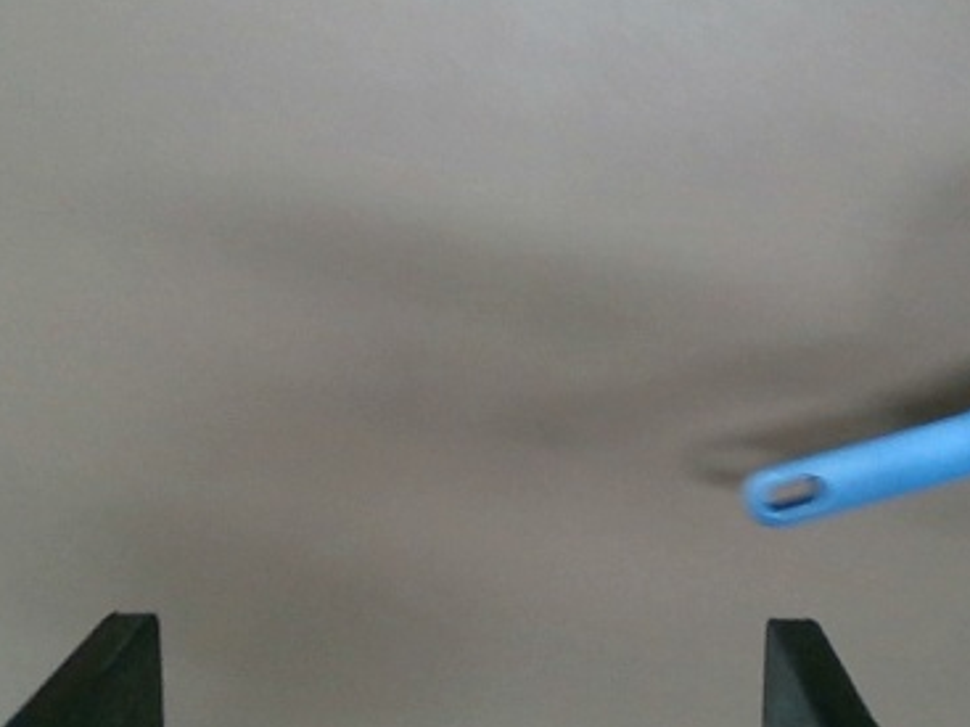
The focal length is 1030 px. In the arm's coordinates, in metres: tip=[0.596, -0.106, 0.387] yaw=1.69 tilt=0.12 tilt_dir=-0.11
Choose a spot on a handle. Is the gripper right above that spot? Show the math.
Handle: pixel (921, 461)
Where the gripper would land: (532, 214)
Offset right in the image: about 0.180 m
Offset up in the image: about -0.100 m
Image right, in the arm's axes = (cos(yaw), sin(yaw)) = (cos(1.69), sin(1.69)) = (-0.119, 0.993)
Image up, in the arm's axes = (-sin(yaw), cos(yaw)) = (-0.993, -0.119)
Move = offset right * image right + offset up * image up = 0.180 * (-0.119, 0.993) + (-0.100) * (-0.993, -0.119) = (0.078, 0.191) m
Target = tip + move = (0.596, -0.106) + (0.078, 0.191) = (0.674, 0.085) m
Length of the move = sqrt(0.078^2 + 0.191^2) = 0.206 m
Lined up (within 0.02 m)? 0.206 >= 0.02, so no
